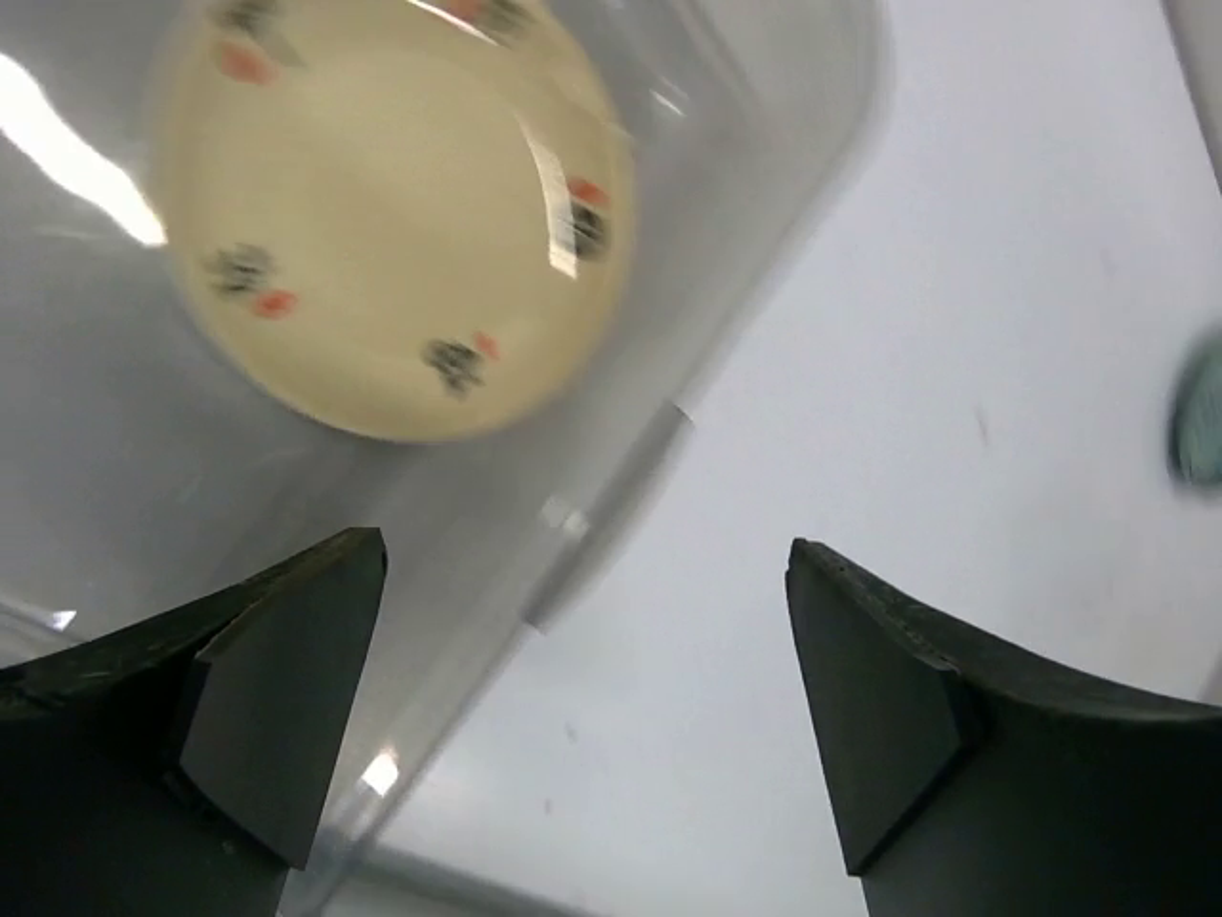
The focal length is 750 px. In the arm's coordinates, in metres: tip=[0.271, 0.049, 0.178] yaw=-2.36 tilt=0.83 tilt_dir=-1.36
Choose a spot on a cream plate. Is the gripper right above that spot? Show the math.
Cream plate: pixel (392, 180)
Spot straight below the gripper: (407, 446)
Error right in the image ≈ -0.001 m
Error up in the image ≈ 0.086 m
Image right, in the arm's axes = (cos(yaw), sin(yaw)) = (cos(-2.36), sin(-2.36)) = (-0.710, -0.704)
Image up, in the arm's axes = (-sin(yaw), cos(yaw)) = (0.704, -0.710)
Move = error right · image right + error up · image up = -0.001 · (-0.710, -0.704) + 0.086 · (0.704, -0.710) = (0.061, -0.060) m
Goal = tip + move = (0.271, 0.049) + (0.061, -0.060) = (0.332, -0.011) m
Distance to move = √(0.061² + (-0.060)²) = 0.086 m
Lined up (within 0.02 m)? 0.086 ≥ 0.02, so no
